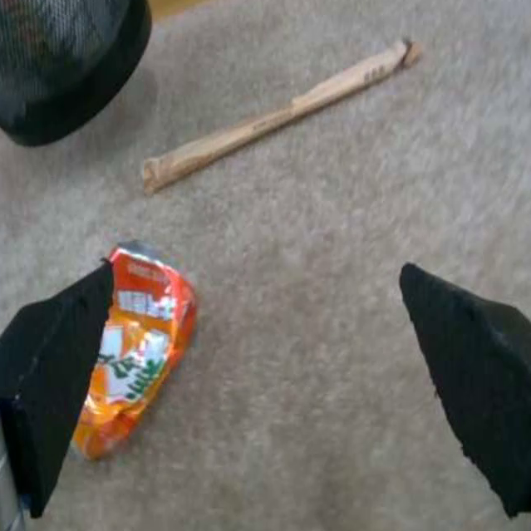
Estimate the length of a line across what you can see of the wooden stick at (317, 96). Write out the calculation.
Physical size ≈ 26.9 cm
Opposite edges: (143, 179), (417, 50)
Apparent size = √((417 - 143)² + (179 - 50)²) = 303 px
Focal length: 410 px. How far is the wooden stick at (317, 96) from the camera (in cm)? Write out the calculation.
Distance from the camera = focal length × physical size / apparent size = 410 × 26.9 / 303 = 36.4 cm
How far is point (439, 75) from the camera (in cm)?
36.0
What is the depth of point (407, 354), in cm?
24.0
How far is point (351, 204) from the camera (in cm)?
30.8
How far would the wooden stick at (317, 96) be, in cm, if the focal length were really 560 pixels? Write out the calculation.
Distance from the camera = focal length × physical size / apparent size = 560 × 26.9 / 303 = 49.7 cm
